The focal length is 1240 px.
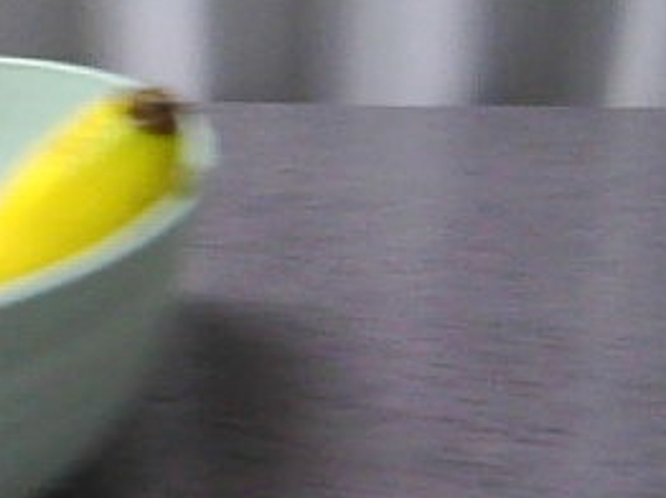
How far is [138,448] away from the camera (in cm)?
36.0

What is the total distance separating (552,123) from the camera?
2.092 feet

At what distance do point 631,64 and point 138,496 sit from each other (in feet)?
1.367

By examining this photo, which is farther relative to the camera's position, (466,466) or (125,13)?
(125,13)

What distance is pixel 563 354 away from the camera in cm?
41.9

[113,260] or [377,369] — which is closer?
[113,260]

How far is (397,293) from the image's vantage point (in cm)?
45.9

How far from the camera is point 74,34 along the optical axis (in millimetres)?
698

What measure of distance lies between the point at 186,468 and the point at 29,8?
0.406 meters

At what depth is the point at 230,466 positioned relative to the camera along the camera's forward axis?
35.3 centimetres

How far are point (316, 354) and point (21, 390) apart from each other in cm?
16.8

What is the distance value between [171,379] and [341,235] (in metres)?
0.131

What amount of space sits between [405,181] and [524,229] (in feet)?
0.227

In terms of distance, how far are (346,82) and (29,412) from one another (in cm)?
45.5

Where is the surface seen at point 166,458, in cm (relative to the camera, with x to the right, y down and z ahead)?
(-4.8, 6.1, 35.6)

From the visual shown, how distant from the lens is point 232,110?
0.661 m

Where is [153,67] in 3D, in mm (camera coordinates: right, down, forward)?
(-100, -101, 687)

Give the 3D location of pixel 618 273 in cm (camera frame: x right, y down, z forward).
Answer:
(10.6, 0.9, 47.7)

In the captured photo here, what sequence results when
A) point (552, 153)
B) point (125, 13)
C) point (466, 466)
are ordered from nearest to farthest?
point (466, 466)
point (552, 153)
point (125, 13)

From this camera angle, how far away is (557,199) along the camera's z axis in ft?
1.782

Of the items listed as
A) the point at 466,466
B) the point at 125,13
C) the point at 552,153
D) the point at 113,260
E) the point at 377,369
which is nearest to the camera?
the point at 113,260

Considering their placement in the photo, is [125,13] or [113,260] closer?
[113,260]

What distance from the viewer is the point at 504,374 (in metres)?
0.406
